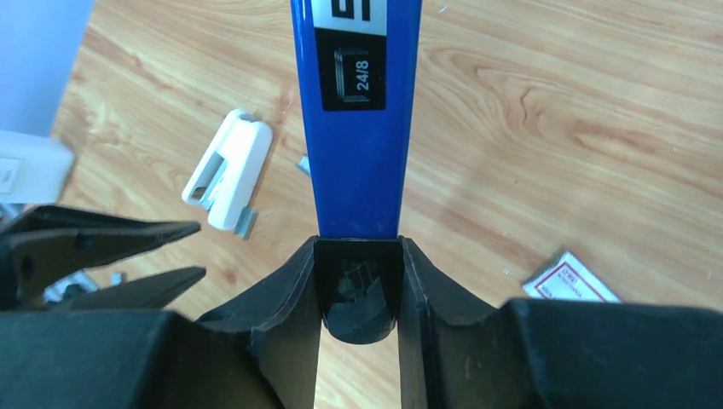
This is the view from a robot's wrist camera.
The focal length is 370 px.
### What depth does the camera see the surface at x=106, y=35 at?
0.440 metres

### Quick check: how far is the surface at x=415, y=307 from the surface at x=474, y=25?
0.261 metres

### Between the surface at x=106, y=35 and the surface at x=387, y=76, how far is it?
0.497 metres

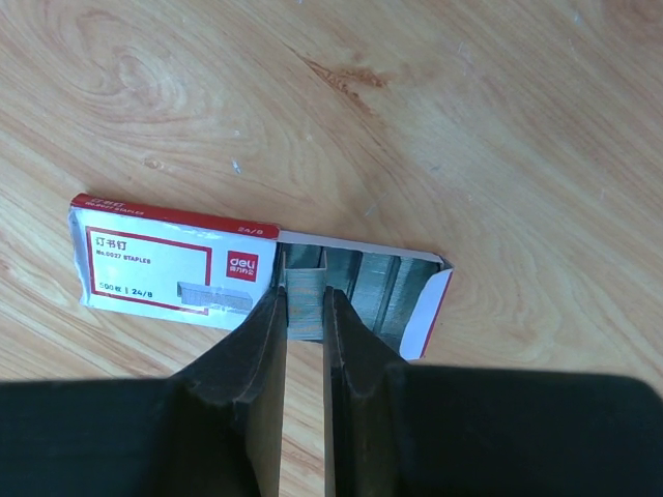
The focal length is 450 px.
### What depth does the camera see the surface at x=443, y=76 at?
0.128 metres

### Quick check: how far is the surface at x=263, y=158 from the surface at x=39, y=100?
0.072 metres

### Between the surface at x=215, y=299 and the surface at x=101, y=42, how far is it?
0.087 metres

